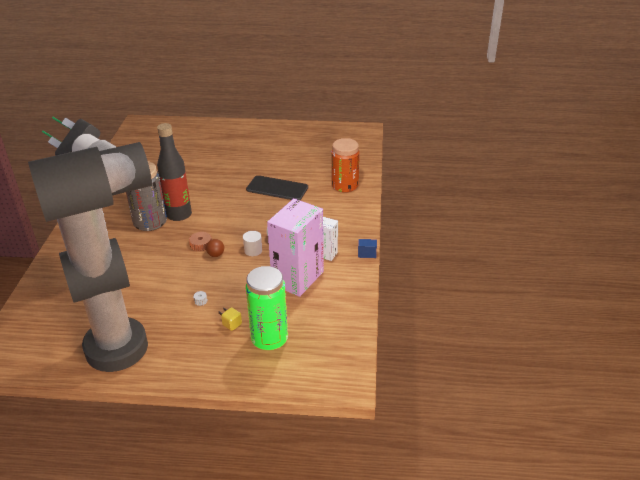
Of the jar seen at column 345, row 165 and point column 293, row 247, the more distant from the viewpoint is the jar seen at column 345, row 165.
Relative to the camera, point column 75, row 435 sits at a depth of 1.99 m.
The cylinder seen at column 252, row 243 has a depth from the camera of 1.46 m.
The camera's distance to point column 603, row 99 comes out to 3.63 m.
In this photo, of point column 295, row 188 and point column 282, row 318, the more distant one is point column 295, row 188.
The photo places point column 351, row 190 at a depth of 1.67 m.
